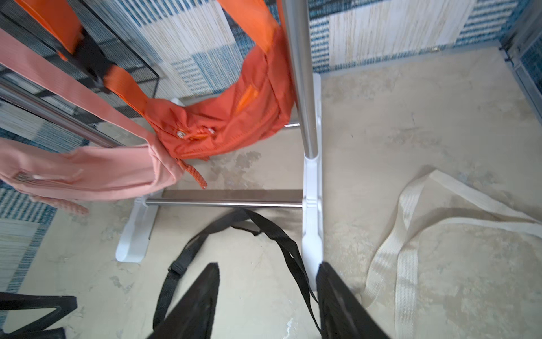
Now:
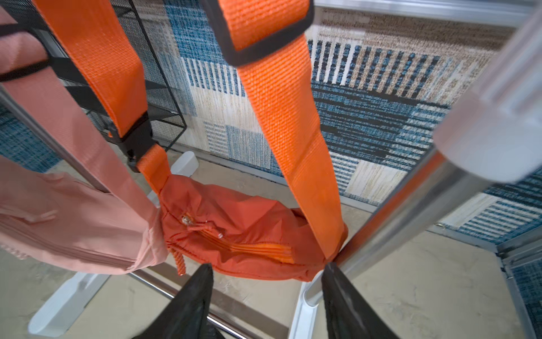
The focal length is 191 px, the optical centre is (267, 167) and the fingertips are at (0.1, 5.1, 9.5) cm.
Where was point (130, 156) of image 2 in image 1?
[93, 75]
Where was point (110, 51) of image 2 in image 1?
out of view
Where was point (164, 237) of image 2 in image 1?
[169, 153]
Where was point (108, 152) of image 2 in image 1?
[79, 85]
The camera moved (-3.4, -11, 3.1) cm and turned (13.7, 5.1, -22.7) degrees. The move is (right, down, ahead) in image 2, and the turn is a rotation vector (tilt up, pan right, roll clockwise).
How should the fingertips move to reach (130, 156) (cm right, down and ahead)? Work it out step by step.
Same point in image 1: (93, 75)
Lens distortion: small
Corrected for the turn = (93, 75) rotated by (-13.7, -5.1, 22.7) degrees = (123, 63)
Disparity in y = 63 - 156 = -93 px
Pixels from centre = 63 - 167 = -104 px
Depth = (focal length * move down - pixels from centre * move ahead) / disparity = (191 * (-11) - (-104) * 3.1) / (-93) = (-2101 - (-322.4)) / (-93) = -1778.6 / (-93) = 19.1 cm
Right of the camera = (x - centre x) * depth / focal length = (130 - 267) * 19.1 / 191 = -13.7 cm
Down from the camera = (y - centre y) * depth / focal length = (156 - 167) * 19.1 / 191 = -1.1 cm
Offset = (right, down, depth) - fingertips = (-13.7, -1.1, 19.1) - (0.1, 5.1, 9.5) = (-13.8, -6.2, 9.6) cm
Would closing now pinch that exact spot? no
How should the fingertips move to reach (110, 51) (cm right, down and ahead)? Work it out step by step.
Same point in image 1: out of view, so can't triangulate
Depth by eye ≈ 14.0 cm
Right of the camera ≈ -11.6 cm
Down from the camera ≈ -8.0 cm
Offset = (right, down, depth) - fingertips = (-11.6, -8.0, 14.0) - (0.1, 5.1, 9.5) = (-11.7, -13.1, 4.5) cm
Would closing now pinch that exact spot? no
